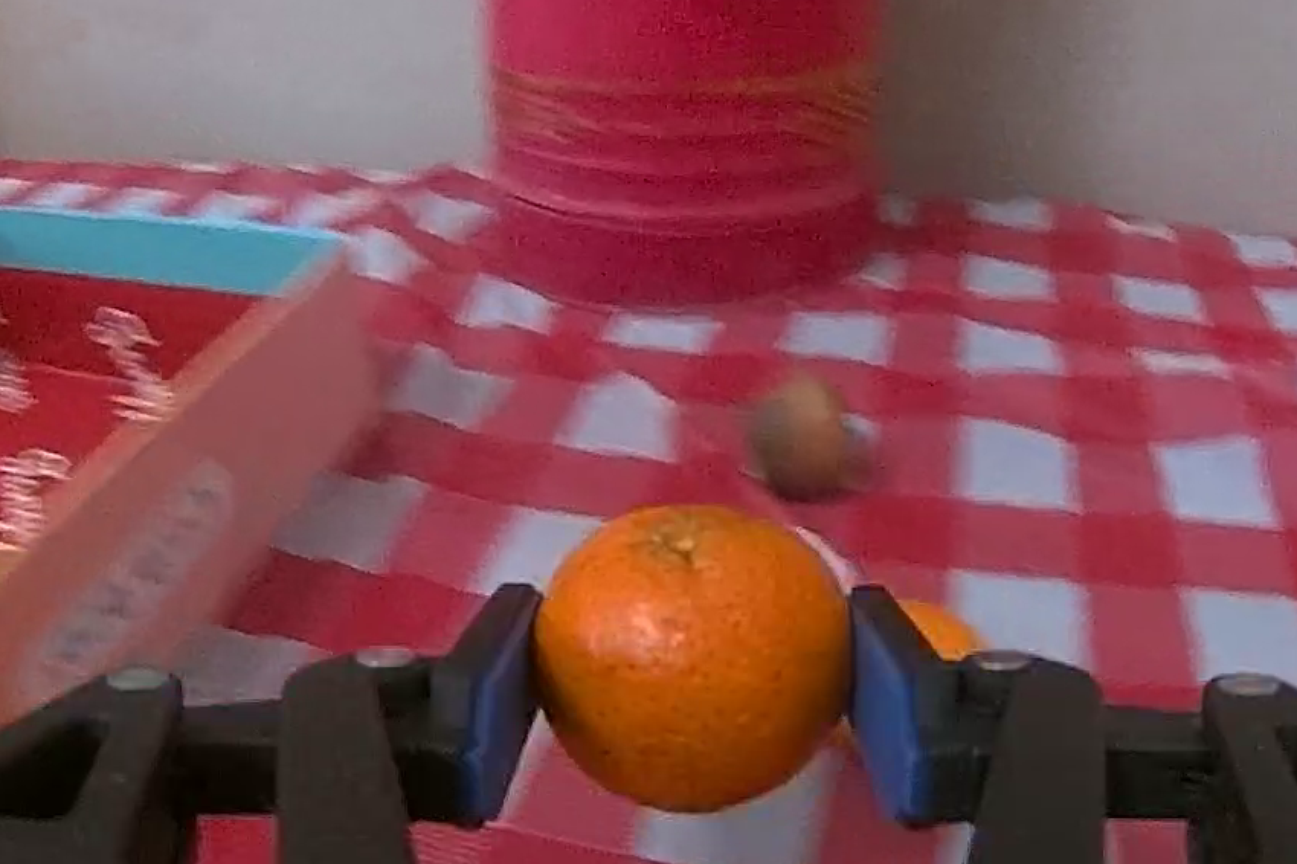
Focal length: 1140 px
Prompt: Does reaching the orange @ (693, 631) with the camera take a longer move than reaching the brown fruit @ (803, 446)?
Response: no

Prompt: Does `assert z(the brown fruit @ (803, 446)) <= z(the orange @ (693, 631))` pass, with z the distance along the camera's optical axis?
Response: no

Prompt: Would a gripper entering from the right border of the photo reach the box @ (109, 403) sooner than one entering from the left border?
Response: no

